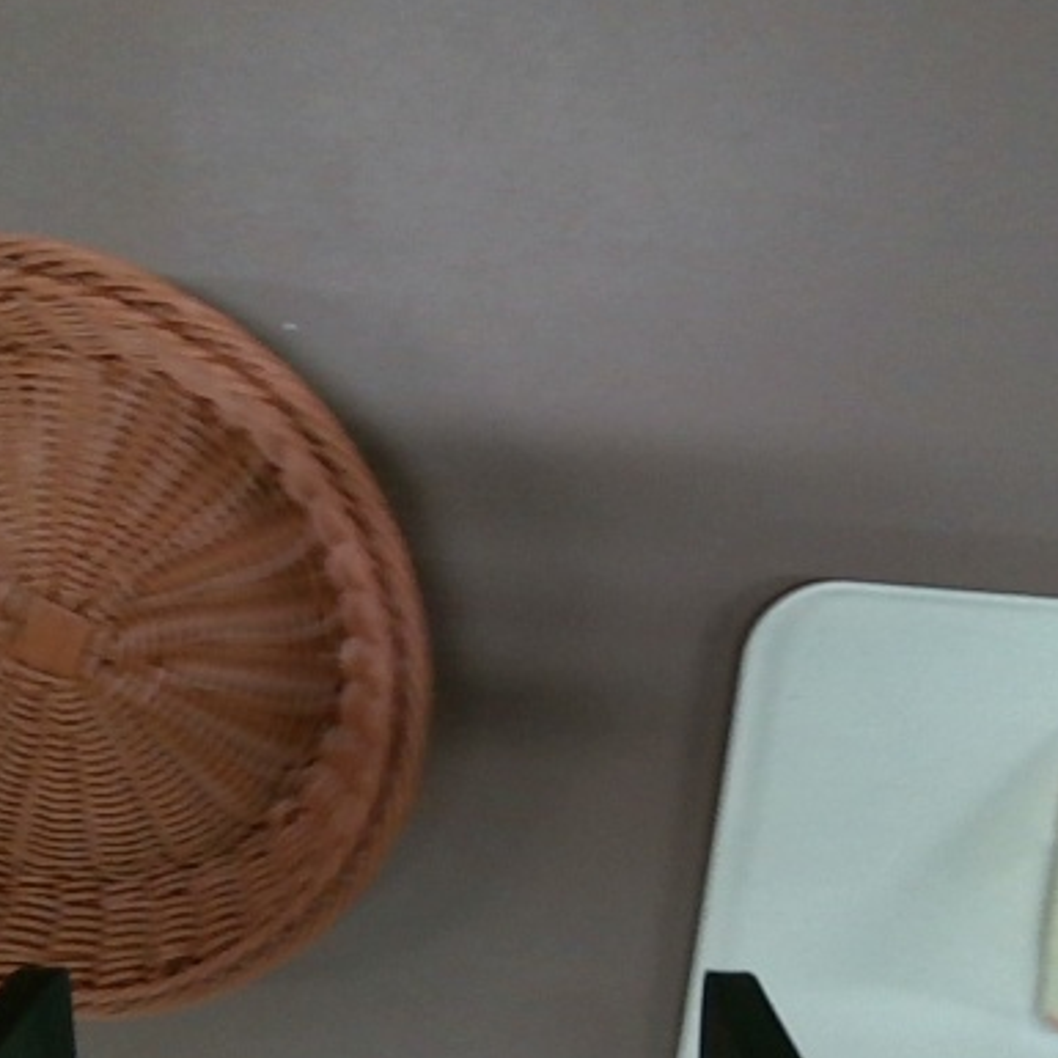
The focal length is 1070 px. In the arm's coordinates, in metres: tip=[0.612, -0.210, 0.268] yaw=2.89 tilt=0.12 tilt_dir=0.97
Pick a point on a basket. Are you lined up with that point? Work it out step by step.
Basket: at (28, 614)
Spot straight below the gripper: (467, 585)
Offset right in the picture ≈ -0.171 m
Offset up in the picture ≈ -0.008 m
Picture right, in the arm's axes = (cos(yaw), sin(yaw)) = (cos(2.89), sin(2.89)) = (-0.969, 0.249)
Picture up, in the arm's axes = (-sin(yaw), cos(yaw)) = (-0.249, -0.969)
Move = offset right × picture right + offset up × picture up = -0.171 × (-0.969, 0.249) + (-0.008) × (-0.249, -0.969) = (0.168, -0.035) m
Target = tip + move = (0.612, -0.210) + (0.168, -0.035) = (0.780, -0.245) m
Length of the move = √(0.168² + (-0.035)²) = 0.172 m
Lined up (within 0.02 m)? 0.172 ≥ 0.02, so no
